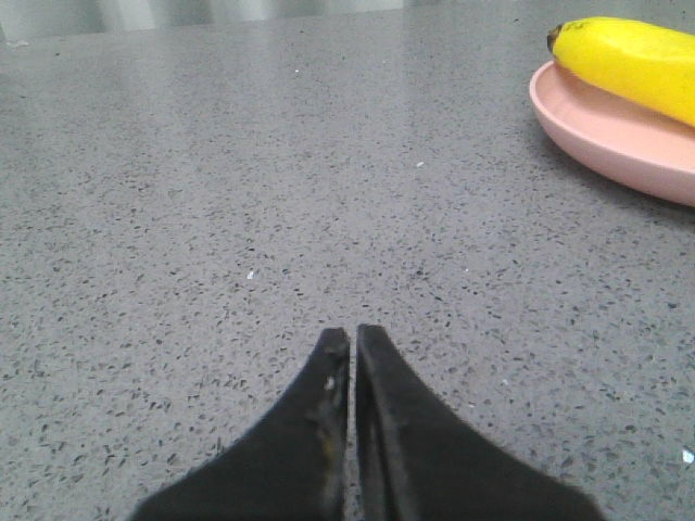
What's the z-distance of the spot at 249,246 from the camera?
About 236 millimeters.
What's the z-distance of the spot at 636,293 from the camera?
About 195 millimeters.
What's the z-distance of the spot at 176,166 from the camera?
About 309 millimeters.
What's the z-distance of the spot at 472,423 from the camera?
About 155 millimeters.
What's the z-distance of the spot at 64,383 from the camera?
About 178 millimeters.
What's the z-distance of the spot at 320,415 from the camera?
About 76 millimeters.
